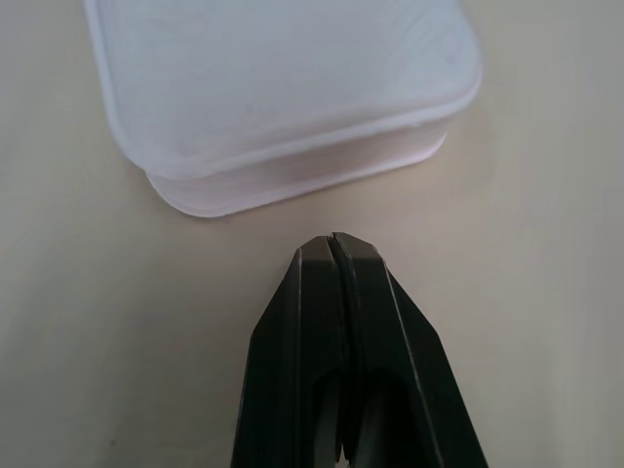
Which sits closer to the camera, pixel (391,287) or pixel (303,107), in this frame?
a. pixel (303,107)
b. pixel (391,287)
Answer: b. pixel (391,287)
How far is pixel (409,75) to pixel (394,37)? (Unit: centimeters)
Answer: 1.3 centimetres
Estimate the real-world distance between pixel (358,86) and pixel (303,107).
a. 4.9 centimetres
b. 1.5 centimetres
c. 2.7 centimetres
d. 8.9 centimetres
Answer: b. 1.5 centimetres
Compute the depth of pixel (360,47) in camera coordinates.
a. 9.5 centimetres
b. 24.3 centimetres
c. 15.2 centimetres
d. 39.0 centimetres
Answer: a. 9.5 centimetres
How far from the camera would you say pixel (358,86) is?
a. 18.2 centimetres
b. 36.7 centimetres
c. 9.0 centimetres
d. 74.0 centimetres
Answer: c. 9.0 centimetres
